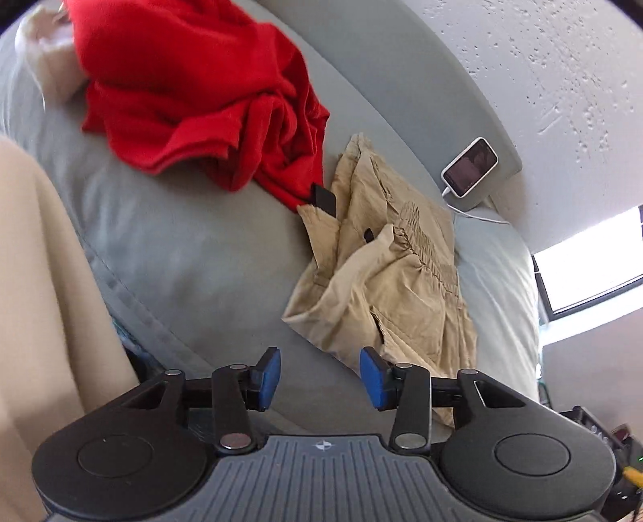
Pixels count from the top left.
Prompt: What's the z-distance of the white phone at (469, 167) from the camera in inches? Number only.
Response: 24.5

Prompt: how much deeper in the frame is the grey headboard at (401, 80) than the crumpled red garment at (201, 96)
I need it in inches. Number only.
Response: 17.0

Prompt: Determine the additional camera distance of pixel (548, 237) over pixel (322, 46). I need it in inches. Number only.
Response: 10.7

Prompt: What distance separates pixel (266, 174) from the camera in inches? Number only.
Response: 7.8

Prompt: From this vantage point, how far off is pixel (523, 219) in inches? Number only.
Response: 31.6

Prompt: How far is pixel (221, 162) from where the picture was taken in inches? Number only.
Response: 6.4

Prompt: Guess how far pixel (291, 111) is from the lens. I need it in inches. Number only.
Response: 7.3

